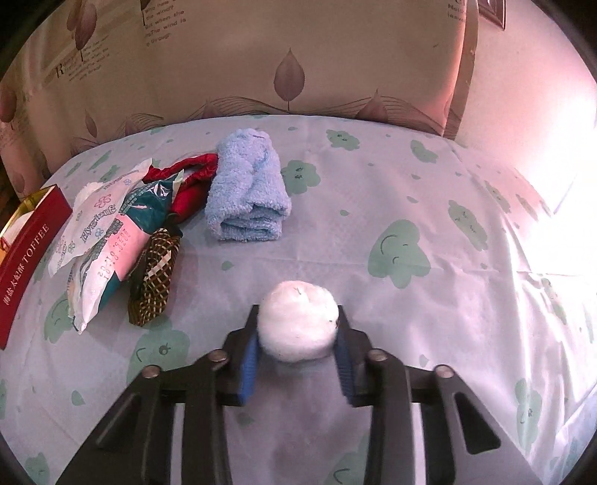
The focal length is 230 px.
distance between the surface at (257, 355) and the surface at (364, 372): 4.9 cm
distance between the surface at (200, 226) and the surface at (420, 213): 19.5 cm
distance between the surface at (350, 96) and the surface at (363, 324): 34.4 cm
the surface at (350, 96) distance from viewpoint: 30.0 cm
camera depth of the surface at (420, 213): 19.0 cm
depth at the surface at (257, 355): 9.5 cm
